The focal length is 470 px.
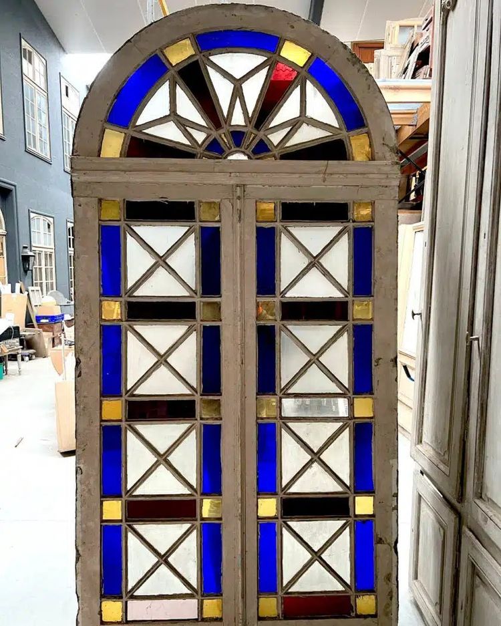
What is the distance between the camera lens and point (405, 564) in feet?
8.34

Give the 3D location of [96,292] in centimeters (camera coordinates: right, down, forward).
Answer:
(-56, -8, 172)

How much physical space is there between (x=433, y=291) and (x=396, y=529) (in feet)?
3.18

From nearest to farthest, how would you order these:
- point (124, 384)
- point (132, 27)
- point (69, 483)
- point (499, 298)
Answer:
point (499, 298)
point (124, 384)
point (69, 483)
point (132, 27)

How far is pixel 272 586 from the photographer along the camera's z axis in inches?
71.0

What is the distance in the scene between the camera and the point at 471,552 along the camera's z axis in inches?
63.1

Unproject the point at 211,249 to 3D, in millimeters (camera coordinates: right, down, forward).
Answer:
(-144, -234, 1742)

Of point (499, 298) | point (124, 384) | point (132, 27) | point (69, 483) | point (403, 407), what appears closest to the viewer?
point (499, 298)

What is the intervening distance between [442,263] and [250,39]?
3.72 feet

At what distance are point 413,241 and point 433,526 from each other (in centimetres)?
292

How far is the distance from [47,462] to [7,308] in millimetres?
4469

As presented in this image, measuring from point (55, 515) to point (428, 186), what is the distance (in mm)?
2914

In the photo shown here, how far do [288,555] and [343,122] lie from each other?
5.35ft

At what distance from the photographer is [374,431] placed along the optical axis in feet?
5.85

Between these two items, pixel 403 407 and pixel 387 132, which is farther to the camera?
pixel 403 407

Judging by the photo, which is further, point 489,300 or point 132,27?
point 132,27

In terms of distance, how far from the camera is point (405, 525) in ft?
9.57

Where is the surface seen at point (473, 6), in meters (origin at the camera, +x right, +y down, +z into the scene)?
(0.80, -1.10, 1.70)

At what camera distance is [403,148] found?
16.3 feet

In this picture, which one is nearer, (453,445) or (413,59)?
(453,445)

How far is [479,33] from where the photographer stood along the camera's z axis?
1.64 m

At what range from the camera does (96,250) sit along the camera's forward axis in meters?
1.71

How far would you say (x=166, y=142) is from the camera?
5.59ft
